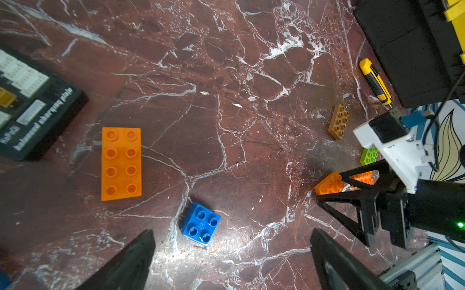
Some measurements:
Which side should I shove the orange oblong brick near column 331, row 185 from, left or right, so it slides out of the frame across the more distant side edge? right
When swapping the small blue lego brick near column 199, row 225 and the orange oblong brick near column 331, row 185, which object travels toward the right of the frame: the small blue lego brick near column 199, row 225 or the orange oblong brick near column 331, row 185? the small blue lego brick
